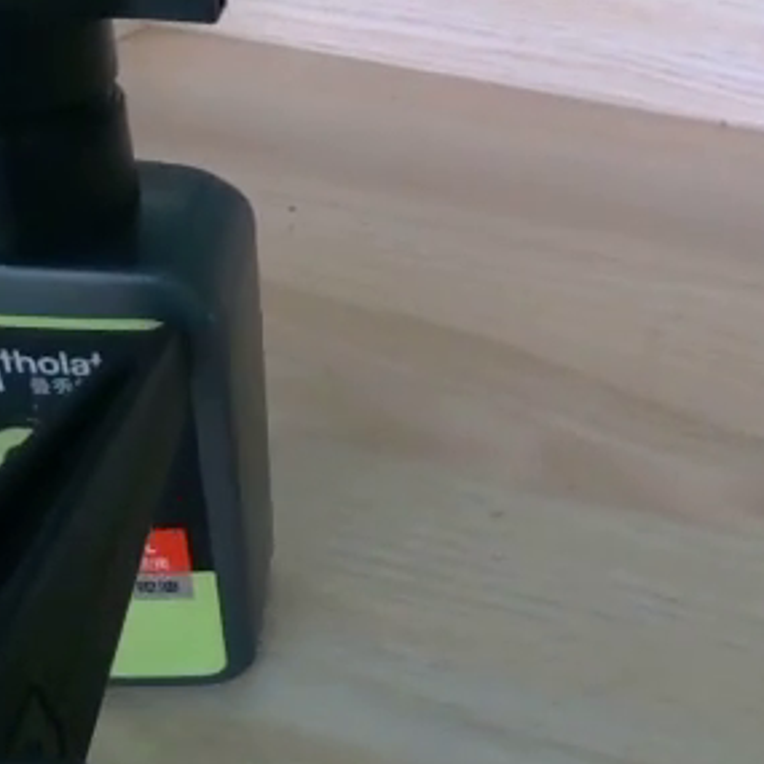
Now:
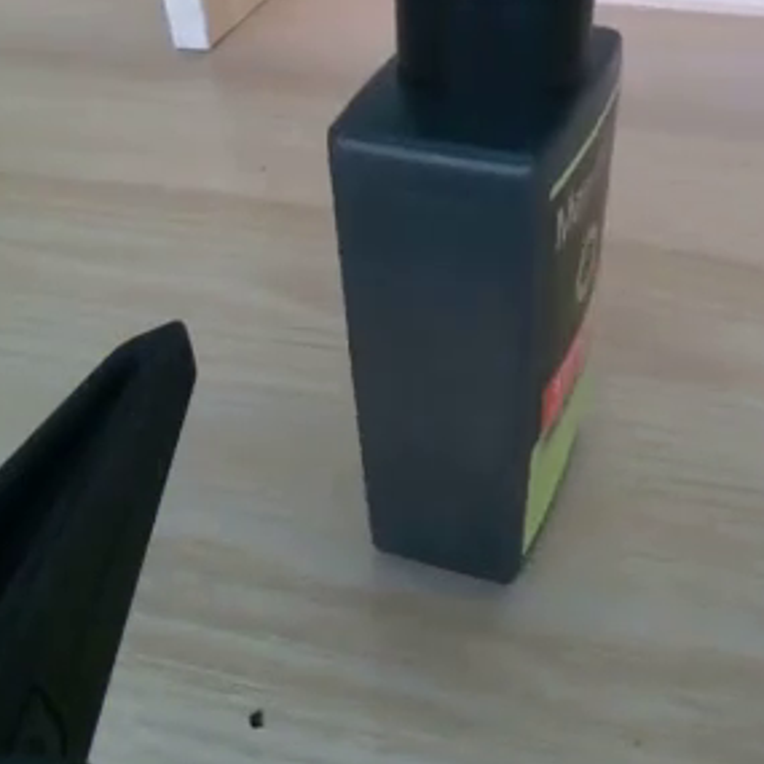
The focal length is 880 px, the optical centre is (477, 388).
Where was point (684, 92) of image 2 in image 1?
[494, 168]
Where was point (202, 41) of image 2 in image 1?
hidden
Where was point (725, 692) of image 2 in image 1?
out of view
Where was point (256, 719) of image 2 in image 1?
out of view
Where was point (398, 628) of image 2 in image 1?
out of view
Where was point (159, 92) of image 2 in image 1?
out of view
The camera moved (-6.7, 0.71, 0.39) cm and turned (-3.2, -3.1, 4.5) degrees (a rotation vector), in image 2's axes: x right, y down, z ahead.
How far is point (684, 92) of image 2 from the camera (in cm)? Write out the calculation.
In image 1: (494, 168)
Lens distortion: small
Without the rotation = (494, 168) rotated by (3.2, 3.1, -4.5) degrees = (523, 112)
Disparity in x = 523 − 684 = -161 px
Pixels from centre = 523 − 477 = 46 px
Depth = (focal length × move right − pixels from centre × move ahead) / disparity = (880 × (-6.7) − 46 × 0.39) / (-161) = (-5896 − 17.94) / (-161) = -5913.94 / (-161) = 36.7 cm
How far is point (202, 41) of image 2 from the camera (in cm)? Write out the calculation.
In image 1: hidden, so can't triangulate
Depth ≈ 39.2 cm
